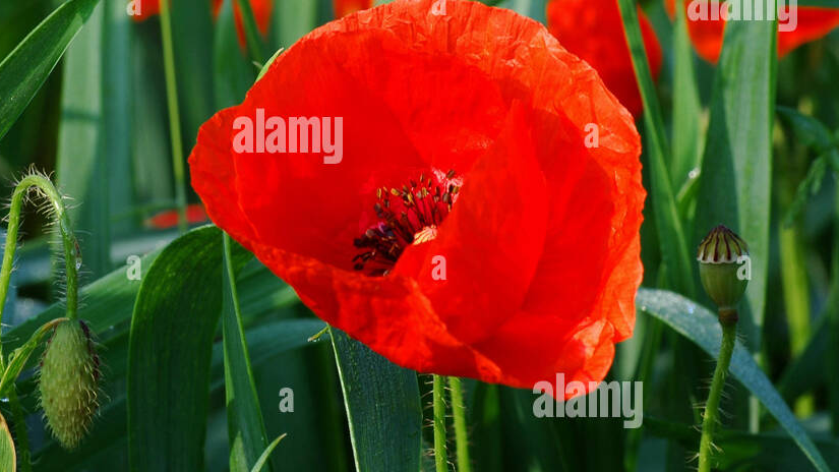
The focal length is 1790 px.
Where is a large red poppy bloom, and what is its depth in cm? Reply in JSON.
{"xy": [440, 191], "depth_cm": 30.8}
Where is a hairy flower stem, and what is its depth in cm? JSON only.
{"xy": [710, 435], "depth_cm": 30.6}
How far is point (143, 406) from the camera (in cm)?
32.2
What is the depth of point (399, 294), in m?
0.266
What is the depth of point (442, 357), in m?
0.268
